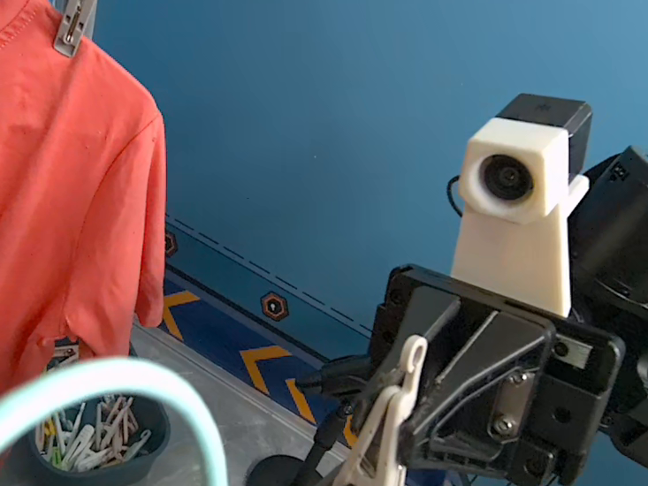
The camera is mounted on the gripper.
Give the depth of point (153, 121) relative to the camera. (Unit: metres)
Point (153, 121) sits about 0.358 metres away.
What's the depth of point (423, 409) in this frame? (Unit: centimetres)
About 23.0 centimetres.
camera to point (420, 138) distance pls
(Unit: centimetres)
The depth is 73.5 centimetres.
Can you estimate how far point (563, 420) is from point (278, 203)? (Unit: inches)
Approximately 23.0 inches.
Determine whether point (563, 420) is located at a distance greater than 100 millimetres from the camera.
Yes
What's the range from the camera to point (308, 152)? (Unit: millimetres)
I'd estimate 781 millimetres.
